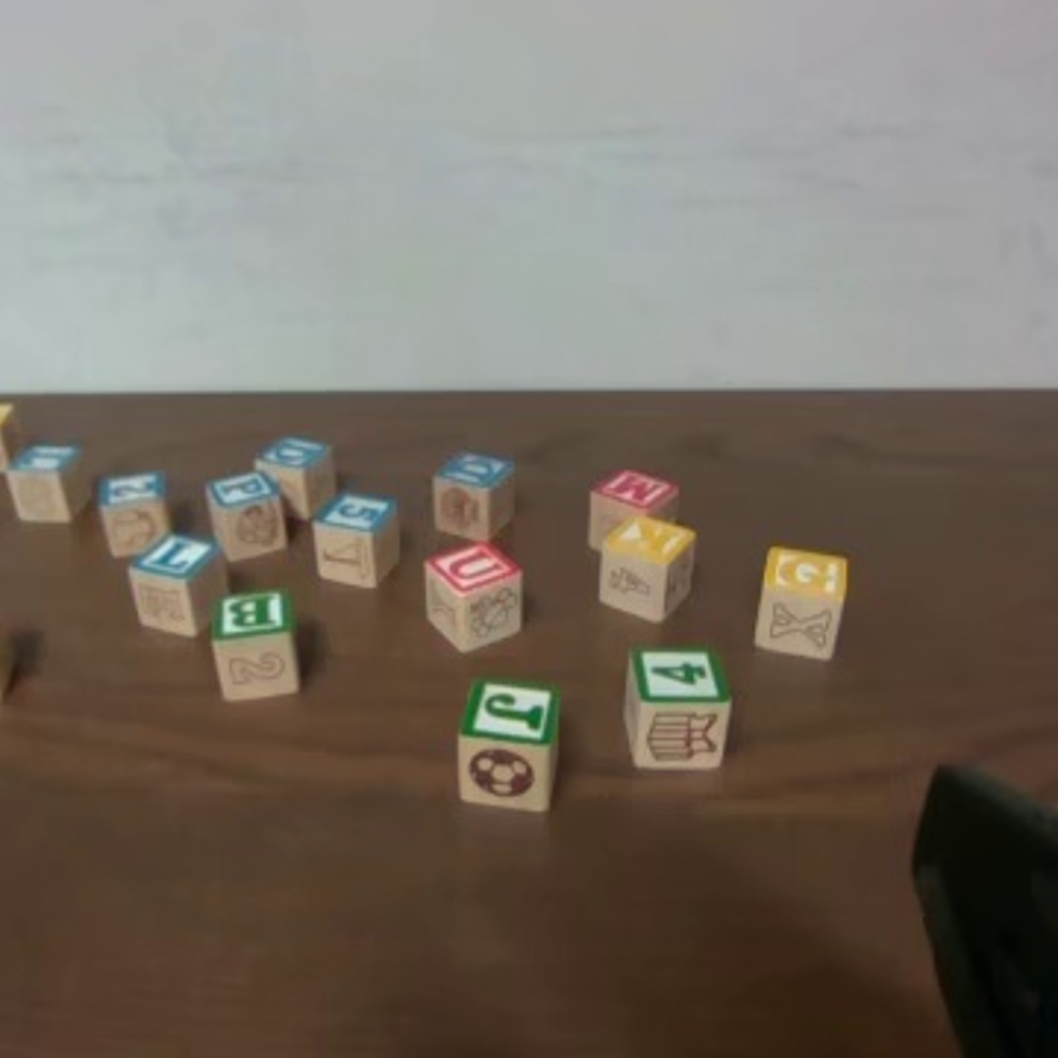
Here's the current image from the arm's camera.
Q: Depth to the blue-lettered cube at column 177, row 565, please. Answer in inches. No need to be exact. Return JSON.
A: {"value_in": 16}
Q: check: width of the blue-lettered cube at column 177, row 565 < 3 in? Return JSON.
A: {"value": true}
